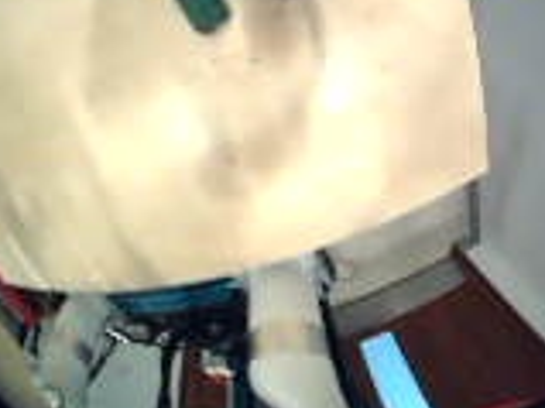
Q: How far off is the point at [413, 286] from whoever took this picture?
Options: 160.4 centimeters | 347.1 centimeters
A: 160.4 centimeters
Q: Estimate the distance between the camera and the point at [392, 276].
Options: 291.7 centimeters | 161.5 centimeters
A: 161.5 centimeters
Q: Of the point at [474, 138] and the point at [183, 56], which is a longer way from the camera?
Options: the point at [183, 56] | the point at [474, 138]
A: the point at [474, 138]
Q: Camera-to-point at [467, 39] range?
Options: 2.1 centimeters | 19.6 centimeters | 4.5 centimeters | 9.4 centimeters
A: 19.6 centimeters
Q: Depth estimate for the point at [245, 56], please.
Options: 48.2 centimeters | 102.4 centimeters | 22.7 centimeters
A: 22.7 centimeters
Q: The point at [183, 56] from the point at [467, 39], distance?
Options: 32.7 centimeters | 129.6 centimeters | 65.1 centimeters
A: 32.7 centimeters
